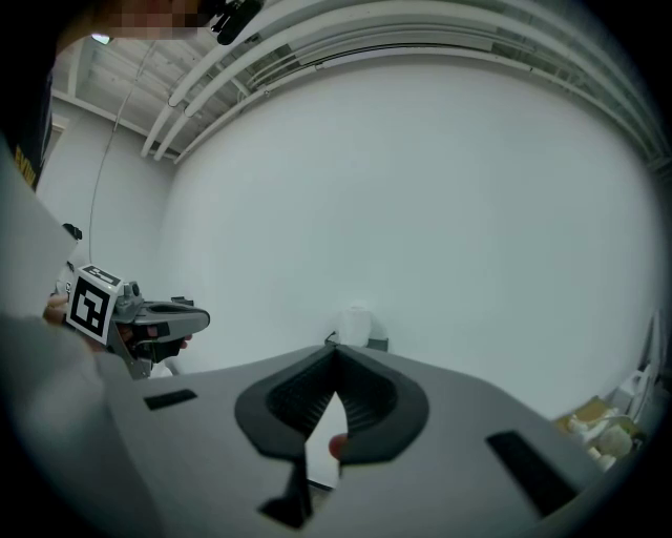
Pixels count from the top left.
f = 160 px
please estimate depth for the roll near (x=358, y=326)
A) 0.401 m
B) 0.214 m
A)
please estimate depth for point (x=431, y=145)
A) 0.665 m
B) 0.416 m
B)
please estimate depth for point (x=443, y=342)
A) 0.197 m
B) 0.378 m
B)
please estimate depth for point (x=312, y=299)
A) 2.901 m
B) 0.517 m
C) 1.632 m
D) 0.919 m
B)
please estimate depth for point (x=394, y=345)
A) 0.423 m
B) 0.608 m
A)
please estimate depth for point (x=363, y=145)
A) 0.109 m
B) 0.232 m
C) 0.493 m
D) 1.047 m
C)
